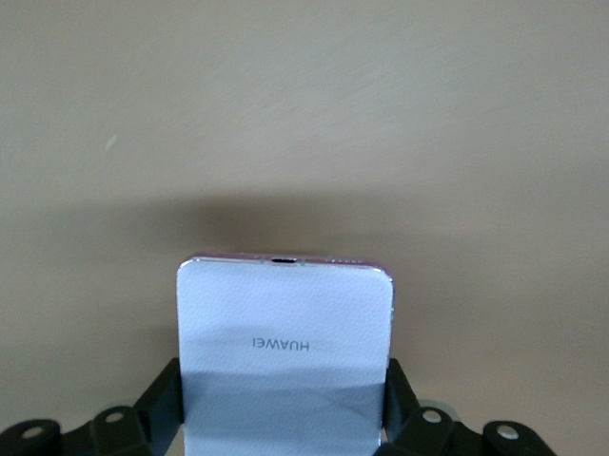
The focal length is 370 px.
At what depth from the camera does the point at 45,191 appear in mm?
183

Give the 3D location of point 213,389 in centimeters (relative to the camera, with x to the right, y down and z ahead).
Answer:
(-3.4, 5.8, 13.4)

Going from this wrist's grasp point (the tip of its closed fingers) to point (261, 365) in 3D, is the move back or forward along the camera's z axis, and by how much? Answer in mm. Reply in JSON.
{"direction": "back", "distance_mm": 33}

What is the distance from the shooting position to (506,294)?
0.206 metres

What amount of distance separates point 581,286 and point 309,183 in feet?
0.543

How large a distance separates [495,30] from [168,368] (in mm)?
214

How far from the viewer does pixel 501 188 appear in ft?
0.638

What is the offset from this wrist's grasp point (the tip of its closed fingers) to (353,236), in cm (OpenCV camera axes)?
(3.5, -6.0, 3.1)

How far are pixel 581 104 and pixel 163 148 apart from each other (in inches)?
8.45

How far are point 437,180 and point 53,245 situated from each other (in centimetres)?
20.1

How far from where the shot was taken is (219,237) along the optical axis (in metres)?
0.192

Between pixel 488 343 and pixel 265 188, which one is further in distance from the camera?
pixel 488 343

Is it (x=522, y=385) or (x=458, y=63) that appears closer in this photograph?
(x=458, y=63)

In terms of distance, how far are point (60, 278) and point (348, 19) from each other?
196 mm

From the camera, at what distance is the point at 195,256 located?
5.08 inches

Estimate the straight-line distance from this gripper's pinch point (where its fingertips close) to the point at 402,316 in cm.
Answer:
7.7

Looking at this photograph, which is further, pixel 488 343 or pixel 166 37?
pixel 488 343

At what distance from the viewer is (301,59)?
177 millimetres

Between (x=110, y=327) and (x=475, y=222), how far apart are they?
0.204 metres

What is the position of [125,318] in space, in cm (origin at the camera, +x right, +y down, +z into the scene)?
(-9.8, 4.7, 19.7)

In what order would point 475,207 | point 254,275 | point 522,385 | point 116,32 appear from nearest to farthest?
1. point 254,275
2. point 116,32
3. point 475,207
4. point 522,385

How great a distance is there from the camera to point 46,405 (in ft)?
0.671

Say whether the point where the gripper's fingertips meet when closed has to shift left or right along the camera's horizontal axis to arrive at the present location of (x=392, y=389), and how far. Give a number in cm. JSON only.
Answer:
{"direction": "right", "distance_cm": 3.9}

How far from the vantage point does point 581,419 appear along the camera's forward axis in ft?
0.736

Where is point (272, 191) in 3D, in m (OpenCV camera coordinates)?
(-0.018, -0.021, 0.189)

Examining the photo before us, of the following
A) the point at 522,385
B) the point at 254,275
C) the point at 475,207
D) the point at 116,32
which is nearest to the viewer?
the point at 254,275

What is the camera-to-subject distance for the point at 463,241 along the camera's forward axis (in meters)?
0.199
